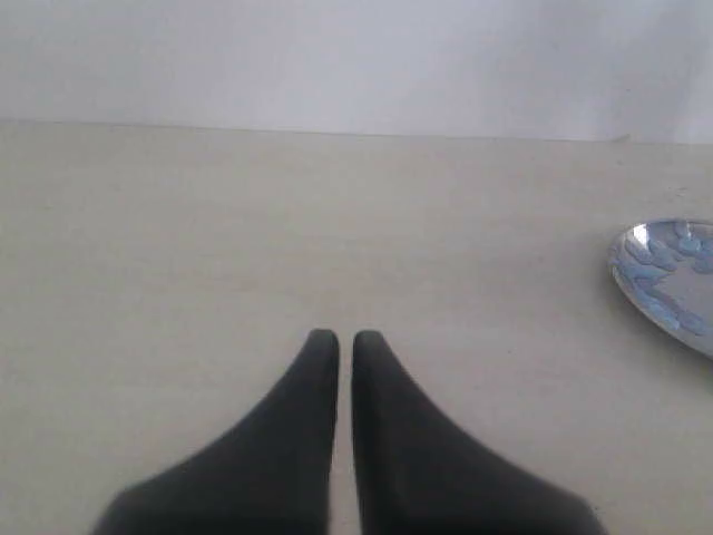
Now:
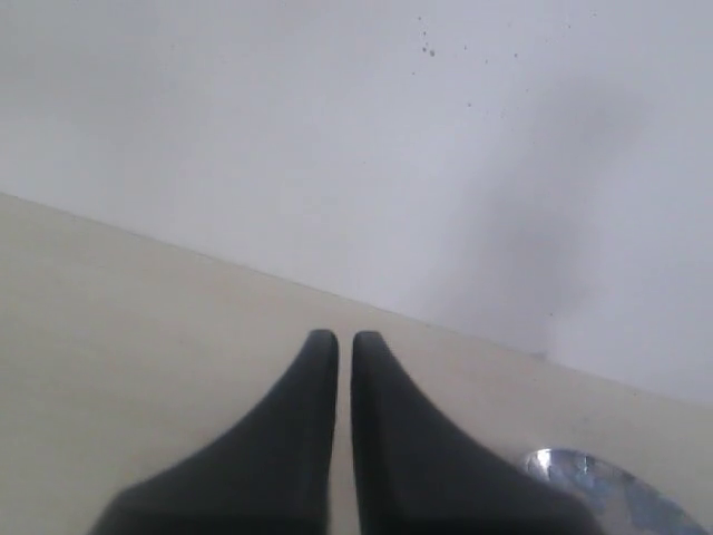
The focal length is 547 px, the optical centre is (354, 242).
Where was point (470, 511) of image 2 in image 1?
on the gripper
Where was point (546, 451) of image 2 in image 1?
[642, 227]
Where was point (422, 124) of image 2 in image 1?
out of view
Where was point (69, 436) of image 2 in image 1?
[167, 316]
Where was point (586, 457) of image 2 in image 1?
[689, 222]
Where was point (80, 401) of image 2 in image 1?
[168, 285]
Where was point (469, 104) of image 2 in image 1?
out of view
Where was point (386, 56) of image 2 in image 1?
out of view
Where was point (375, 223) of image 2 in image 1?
[410, 43]
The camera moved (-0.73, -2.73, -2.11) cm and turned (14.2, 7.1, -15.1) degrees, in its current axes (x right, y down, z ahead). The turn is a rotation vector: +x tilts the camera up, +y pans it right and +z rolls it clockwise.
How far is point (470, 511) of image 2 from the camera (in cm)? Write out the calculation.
Same point in image 1: it moves with the camera, so can't triangulate
Depth: about 5.1 cm
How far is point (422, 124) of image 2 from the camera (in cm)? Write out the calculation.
Same point in image 1: out of view, so can't triangulate
Depth: about 61.3 cm
